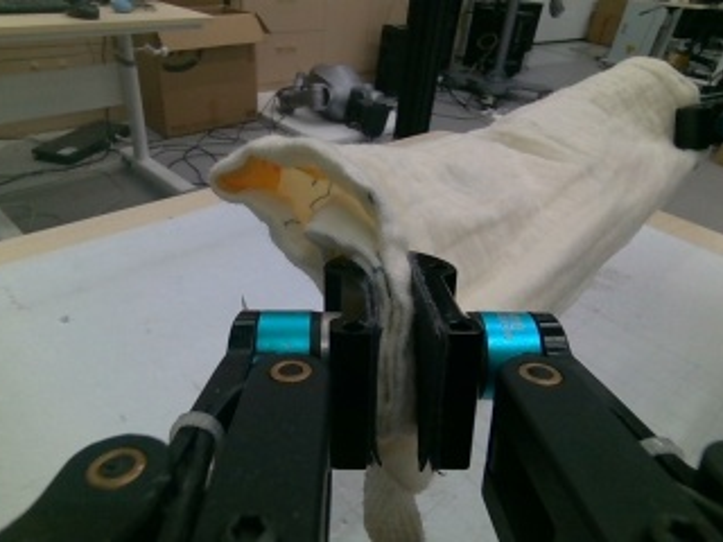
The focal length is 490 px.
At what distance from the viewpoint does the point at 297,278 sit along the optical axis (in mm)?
383

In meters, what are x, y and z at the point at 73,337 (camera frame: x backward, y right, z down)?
(-0.304, -0.186, 0.043)

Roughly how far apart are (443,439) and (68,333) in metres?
0.307

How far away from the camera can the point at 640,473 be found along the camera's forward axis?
2.07 inches

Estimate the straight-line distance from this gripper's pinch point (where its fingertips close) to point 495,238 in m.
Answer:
0.063

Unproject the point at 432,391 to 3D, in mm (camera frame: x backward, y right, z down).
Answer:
(-80, 11, 20)

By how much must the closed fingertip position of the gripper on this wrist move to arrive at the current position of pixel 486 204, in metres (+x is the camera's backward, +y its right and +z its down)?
(-0.054, 0.037, -0.029)

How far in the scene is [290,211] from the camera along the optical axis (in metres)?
0.104

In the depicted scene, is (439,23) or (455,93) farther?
(455,93)

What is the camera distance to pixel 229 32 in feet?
7.142

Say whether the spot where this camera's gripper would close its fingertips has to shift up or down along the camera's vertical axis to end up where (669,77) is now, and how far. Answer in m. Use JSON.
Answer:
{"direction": "up", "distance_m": 0.111}

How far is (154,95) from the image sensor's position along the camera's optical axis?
7.090 ft

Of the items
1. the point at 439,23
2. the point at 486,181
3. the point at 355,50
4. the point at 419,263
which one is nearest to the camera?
the point at 419,263

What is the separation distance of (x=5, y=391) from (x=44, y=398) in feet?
0.077

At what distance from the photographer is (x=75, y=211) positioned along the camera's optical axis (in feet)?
5.372

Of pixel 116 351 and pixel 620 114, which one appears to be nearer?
pixel 620 114

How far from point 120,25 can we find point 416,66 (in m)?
0.830

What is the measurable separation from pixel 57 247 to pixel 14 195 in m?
1.661

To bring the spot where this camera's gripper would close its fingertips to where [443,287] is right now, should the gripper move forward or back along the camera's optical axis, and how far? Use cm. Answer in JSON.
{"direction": "back", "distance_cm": 2.4}

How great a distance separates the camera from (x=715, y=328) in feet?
1.276

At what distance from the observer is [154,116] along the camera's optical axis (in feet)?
7.318

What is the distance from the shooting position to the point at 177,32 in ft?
6.595

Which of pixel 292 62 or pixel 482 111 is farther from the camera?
pixel 482 111

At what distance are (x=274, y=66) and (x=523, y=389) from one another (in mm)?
2986

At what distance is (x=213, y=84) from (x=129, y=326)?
7.311ft

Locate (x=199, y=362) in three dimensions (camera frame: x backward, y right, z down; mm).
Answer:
(-299, -101, 57)

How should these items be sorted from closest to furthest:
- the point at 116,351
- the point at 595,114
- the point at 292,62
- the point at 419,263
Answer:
the point at 419,263, the point at 595,114, the point at 116,351, the point at 292,62
